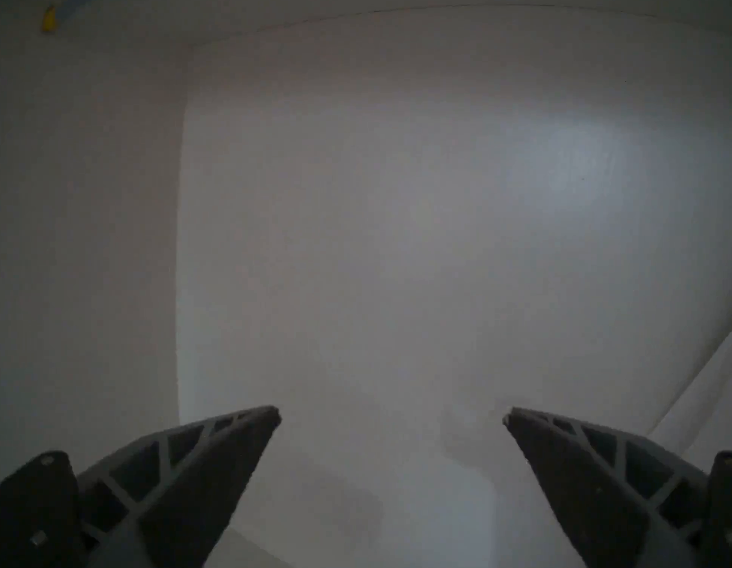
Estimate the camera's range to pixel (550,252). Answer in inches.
15.5 inches.
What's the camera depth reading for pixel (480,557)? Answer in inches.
18.6 inches.
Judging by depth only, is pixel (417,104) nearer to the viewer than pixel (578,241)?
No.
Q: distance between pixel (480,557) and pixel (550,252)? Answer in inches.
17.8 inches.
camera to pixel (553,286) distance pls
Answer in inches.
15.5 inches.
